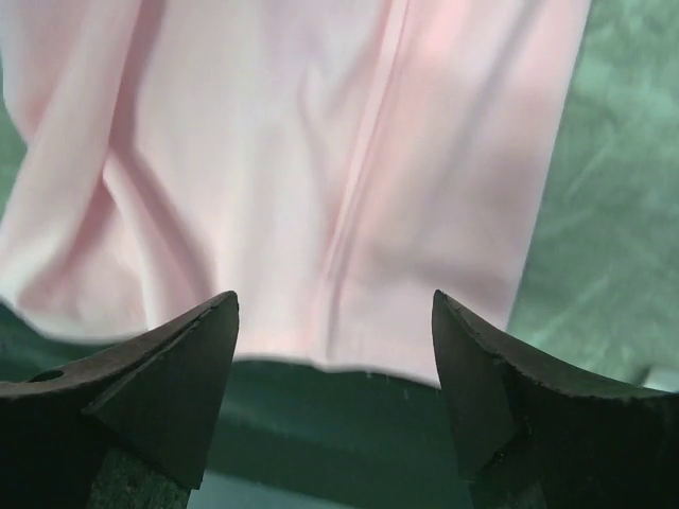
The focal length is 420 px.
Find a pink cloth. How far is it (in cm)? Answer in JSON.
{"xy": [333, 161], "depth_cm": 20.7}
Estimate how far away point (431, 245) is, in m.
0.22
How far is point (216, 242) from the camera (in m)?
0.23
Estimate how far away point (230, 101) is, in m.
0.20
